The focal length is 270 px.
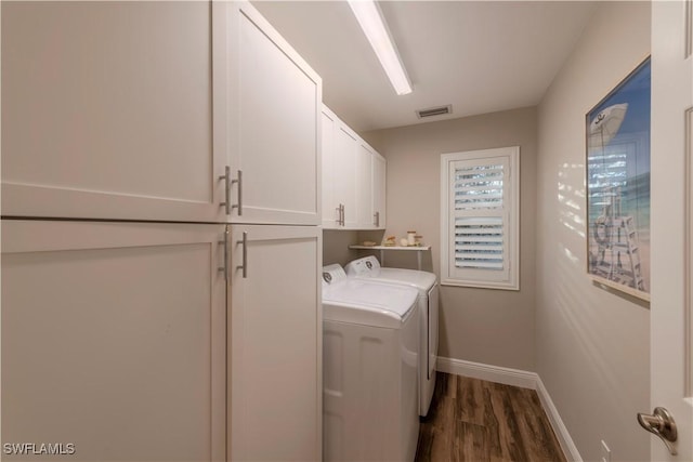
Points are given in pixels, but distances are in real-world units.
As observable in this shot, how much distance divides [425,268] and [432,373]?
3.39ft

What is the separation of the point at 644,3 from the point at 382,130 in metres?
2.24

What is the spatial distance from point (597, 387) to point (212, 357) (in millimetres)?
1853

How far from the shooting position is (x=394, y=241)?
308cm

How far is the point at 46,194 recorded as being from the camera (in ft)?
1.58

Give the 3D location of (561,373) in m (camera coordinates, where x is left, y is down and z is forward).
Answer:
(-1.50, 1.00, 1.90)

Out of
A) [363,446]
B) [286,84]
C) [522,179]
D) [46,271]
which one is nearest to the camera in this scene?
[46,271]

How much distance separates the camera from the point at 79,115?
53 cm

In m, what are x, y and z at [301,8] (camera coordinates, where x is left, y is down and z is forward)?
(0.23, -1.14, 1.40)

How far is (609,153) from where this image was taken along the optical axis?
1274mm

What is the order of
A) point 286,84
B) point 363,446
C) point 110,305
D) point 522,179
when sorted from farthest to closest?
point 522,179, point 363,446, point 286,84, point 110,305

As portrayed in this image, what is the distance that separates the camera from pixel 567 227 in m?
1.78

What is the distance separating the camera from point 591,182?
1436 mm

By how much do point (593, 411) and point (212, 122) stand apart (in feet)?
7.30

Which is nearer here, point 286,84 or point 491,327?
point 286,84

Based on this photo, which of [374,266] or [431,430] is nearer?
[431,430]

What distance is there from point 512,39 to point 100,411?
2410 millimetres

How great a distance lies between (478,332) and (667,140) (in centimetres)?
253

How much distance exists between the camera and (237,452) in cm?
87

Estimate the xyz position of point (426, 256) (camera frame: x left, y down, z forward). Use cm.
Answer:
(-86, 28, 295)

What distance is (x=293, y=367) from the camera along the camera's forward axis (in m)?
1.16

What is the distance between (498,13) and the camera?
1.44 metres

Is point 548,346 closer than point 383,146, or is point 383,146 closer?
point 548,346
